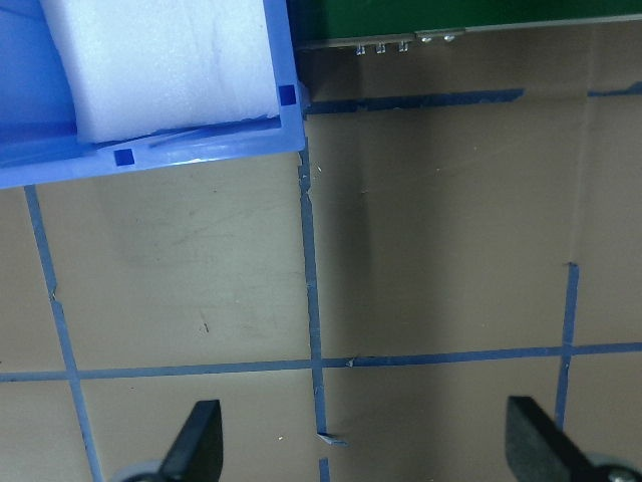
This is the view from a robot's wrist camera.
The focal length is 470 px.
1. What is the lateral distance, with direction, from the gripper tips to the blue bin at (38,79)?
0.216 metres left to line up with the blue bin at (38,79).
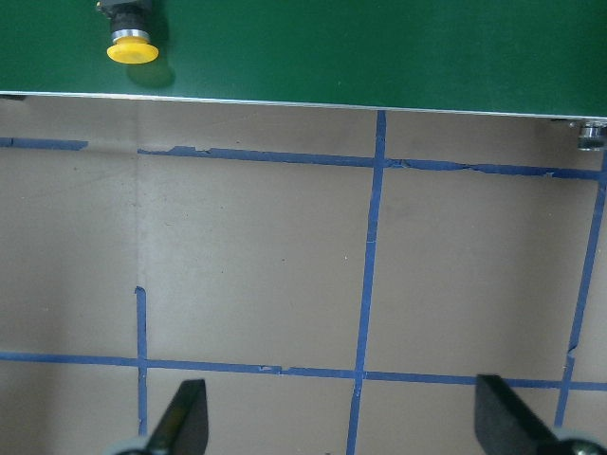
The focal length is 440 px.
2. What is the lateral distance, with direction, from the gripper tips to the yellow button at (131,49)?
0.149 metres left to line up with the yellow button at (131,49).
